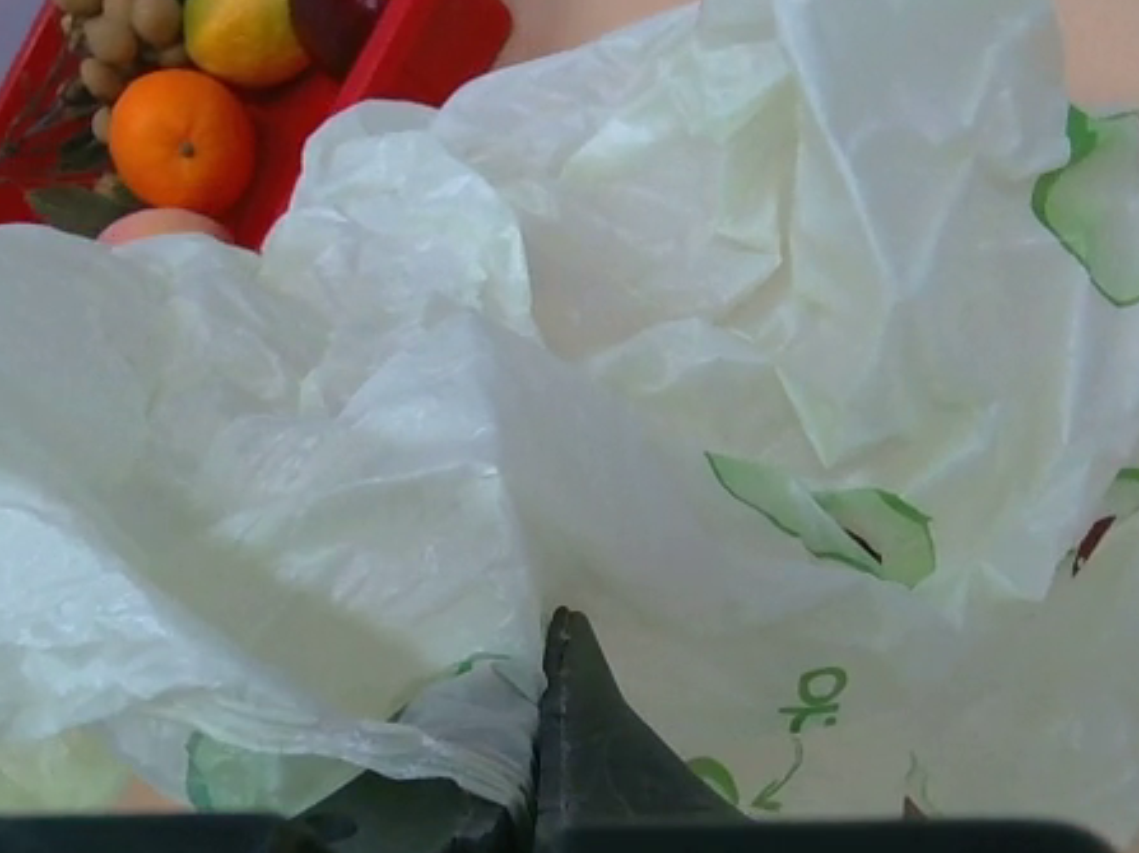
Please work out how wide the orange fruit at pixel 182,131 is.
For the orange fruit at pixel 182,131, the width is 2.9 in.
Using depth, how far is the bag at pixel 918,436 from the orange fruit at pixel 182,131?
The estimated distance from the orange fruit at pixel 182,131 to the bag at pixel 918,436 is 18.3 in.
